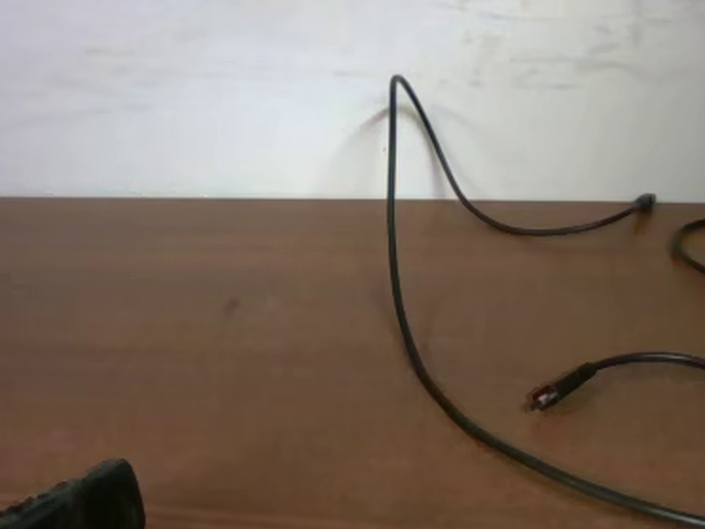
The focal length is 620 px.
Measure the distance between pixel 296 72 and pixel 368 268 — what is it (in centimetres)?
21.1

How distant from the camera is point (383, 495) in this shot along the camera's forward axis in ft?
1.00

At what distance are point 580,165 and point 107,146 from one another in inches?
18.83

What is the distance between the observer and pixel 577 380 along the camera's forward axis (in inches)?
13.92

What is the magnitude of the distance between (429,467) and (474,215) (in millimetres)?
316

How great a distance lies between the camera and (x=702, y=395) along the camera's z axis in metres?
0.34

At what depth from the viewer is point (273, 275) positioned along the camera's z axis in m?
0.51

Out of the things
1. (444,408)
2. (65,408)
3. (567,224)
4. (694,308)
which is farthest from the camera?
(567,224)

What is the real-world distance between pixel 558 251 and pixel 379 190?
204mm

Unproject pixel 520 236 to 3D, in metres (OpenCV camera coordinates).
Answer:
(0.150, -0.025, 0.535)

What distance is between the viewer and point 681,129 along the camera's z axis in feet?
1.79

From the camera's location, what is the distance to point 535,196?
604 millimetres

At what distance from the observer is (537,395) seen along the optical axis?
345mm

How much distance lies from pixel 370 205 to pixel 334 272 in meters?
0.13

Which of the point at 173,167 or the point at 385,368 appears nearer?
the point at 385,368

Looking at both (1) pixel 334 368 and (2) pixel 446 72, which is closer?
(1) pixel 334 368

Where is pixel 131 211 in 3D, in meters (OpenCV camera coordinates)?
(-0.216, -0.053, 0.650)

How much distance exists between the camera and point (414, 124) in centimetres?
59.4

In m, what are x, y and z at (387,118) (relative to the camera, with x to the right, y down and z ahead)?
(0.036, -0.141, 0.596)

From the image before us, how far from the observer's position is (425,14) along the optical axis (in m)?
0.55

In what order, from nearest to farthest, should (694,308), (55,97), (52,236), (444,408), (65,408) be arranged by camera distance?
1. (444,408)
2. (65,408)
3. (694,308)
4. (52,236)
5. (55,97)

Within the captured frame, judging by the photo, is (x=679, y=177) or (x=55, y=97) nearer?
(x=679, y=177)

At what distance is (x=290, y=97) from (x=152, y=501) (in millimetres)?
401
